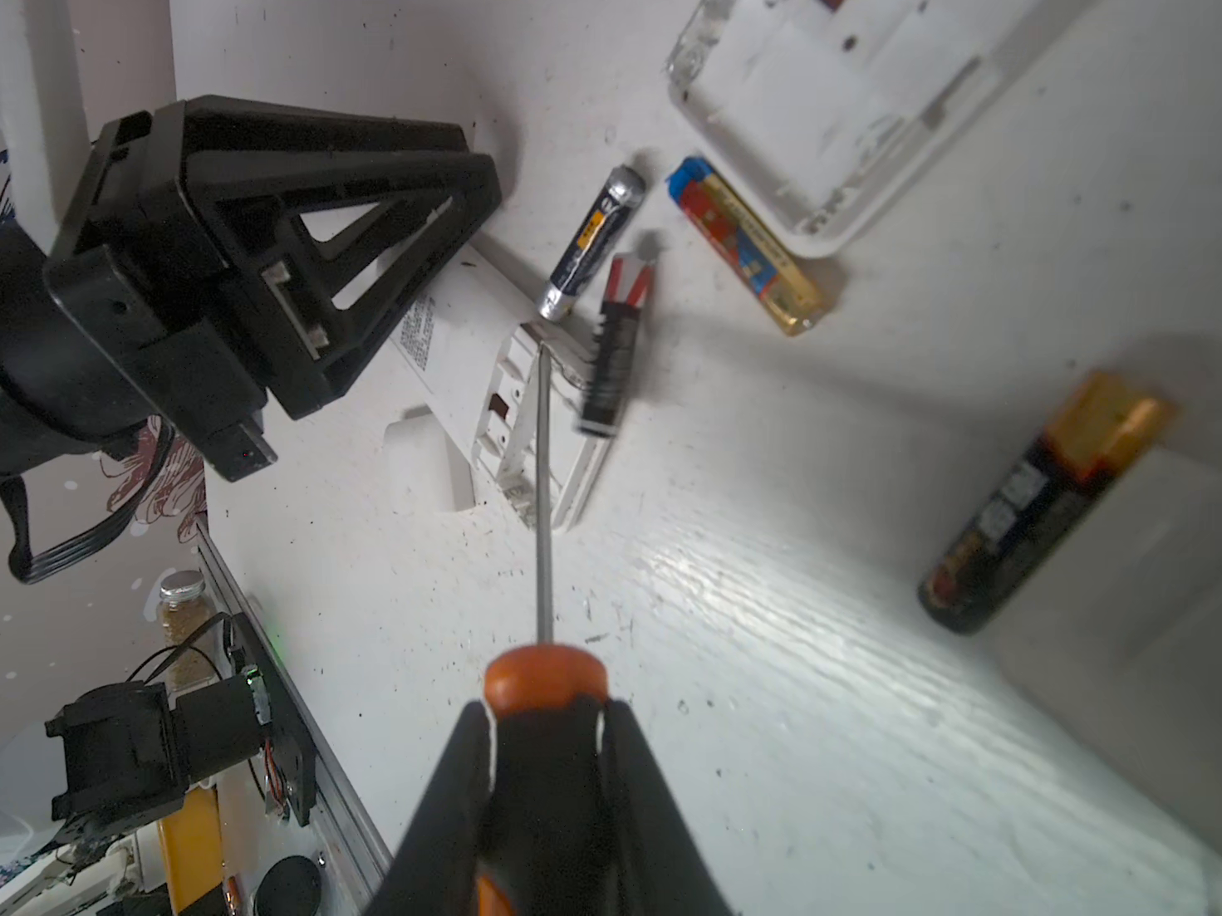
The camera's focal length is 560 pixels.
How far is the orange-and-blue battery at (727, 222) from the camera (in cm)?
11.4
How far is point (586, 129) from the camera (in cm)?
14.9
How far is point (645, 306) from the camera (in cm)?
14.0
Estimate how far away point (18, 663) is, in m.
0.624
